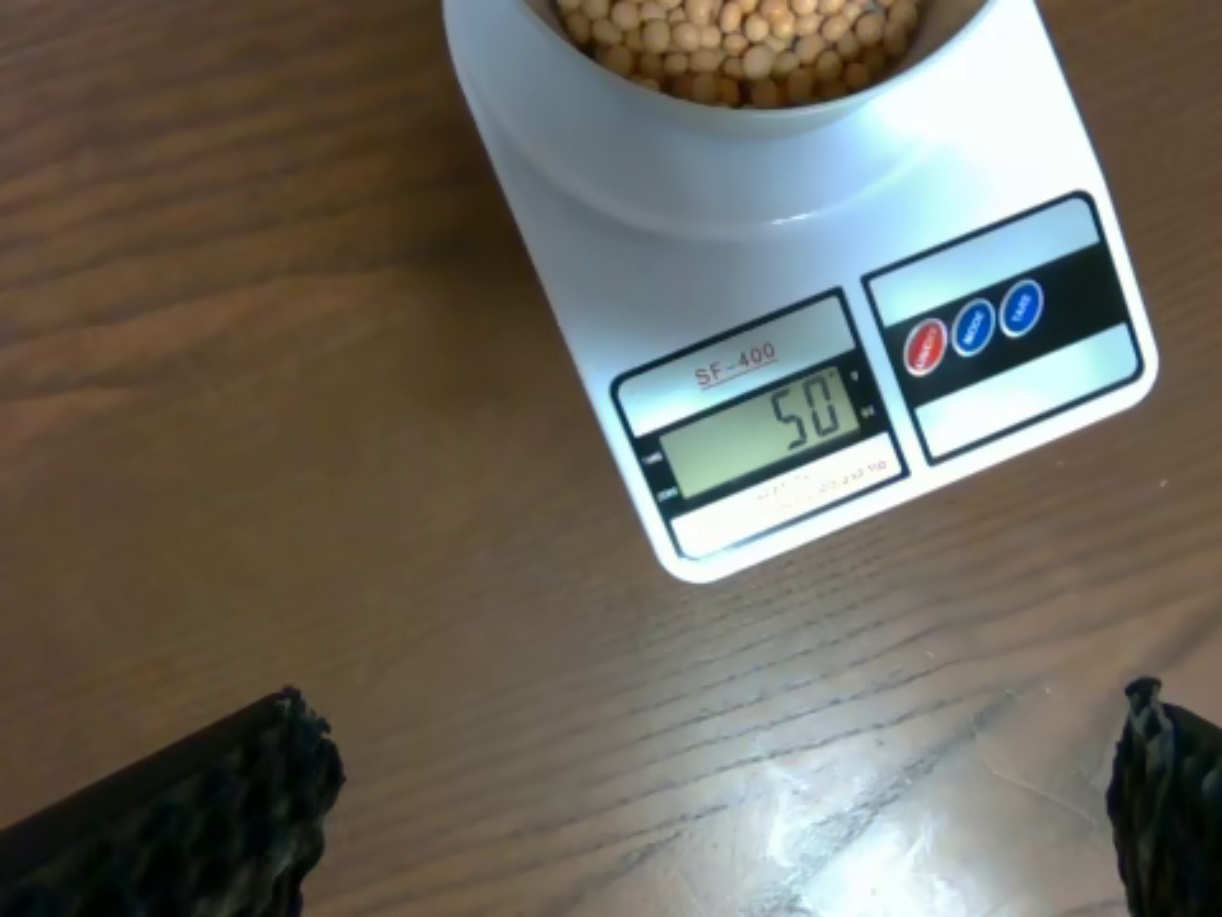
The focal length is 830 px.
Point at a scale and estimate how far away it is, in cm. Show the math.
Location: (841, 291)
Edge pixels: (551, 302), (1071, 94)
Size in the image = √((1071 − 551)² + (302 − 94)²) = 560 px
Actual size ≈ 15.1 cm
Depth = focal length × actual size ÷ size in the image = 830 × 15.1 ÷ 560 = 22.4 cm
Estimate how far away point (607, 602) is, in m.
0.240
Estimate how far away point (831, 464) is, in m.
0.227
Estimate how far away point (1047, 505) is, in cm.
24.5
